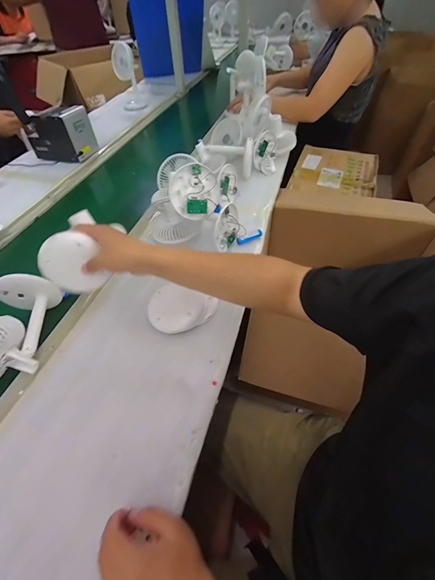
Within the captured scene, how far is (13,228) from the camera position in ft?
2.454

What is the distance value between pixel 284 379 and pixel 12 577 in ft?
1.664

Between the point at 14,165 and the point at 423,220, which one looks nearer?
the point at 423,220

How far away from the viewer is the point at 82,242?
439mm

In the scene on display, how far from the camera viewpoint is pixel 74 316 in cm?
56.3

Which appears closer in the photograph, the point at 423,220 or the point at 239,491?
the point at 239,491

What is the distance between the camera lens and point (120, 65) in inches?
49.36

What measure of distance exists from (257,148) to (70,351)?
2.473 feet

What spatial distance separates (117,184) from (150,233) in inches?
22.83

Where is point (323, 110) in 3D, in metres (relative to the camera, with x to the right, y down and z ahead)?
(0.442, -0.751, 1.134)

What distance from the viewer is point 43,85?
5.576 ft

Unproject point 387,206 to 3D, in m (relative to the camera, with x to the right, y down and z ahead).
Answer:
(0.510, -0.251, 0.811)

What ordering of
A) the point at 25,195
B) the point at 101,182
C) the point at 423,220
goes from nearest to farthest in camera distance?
the point at 423,220
the point at 25,195
the point at 101,182

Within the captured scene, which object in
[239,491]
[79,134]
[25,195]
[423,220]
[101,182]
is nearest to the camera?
[239,491]

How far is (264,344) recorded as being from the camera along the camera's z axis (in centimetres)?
63.3

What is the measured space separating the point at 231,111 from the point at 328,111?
0.408m

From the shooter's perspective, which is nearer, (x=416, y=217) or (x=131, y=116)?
(x=416, y=217)

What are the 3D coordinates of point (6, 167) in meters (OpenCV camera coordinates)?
(-0.754, -0.437, 0.969)

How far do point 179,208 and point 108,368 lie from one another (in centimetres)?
36.9

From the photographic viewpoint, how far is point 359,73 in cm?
102.2

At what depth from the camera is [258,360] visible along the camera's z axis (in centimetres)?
62.9

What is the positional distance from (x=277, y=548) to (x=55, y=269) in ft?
1.967

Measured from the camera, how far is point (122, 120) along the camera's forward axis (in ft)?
4.247
